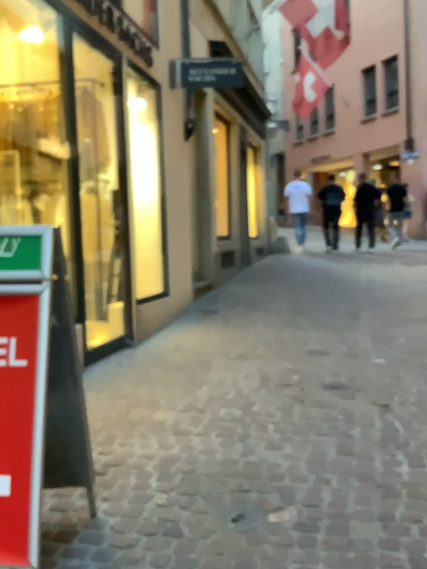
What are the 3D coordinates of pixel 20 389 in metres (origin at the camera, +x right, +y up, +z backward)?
(-0.61, -0.33, -2.15)

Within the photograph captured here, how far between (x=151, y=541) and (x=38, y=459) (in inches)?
23.8

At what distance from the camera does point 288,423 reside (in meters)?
3.64

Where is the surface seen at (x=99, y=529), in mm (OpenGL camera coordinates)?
(-427, -920, -2556)

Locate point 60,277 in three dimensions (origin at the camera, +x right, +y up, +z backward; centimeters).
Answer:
(-53, 3, -232)

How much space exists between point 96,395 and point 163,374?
0.59 m

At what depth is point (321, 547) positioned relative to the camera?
2.39m

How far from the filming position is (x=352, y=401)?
397 cm

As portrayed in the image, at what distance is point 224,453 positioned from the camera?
3.24 m

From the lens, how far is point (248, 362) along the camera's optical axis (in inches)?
195

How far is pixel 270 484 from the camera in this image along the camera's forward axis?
2908 mm

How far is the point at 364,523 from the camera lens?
2538 mm

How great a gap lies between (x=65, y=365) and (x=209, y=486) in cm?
89

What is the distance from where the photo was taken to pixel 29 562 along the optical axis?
2193 mm

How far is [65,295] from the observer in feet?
7.89
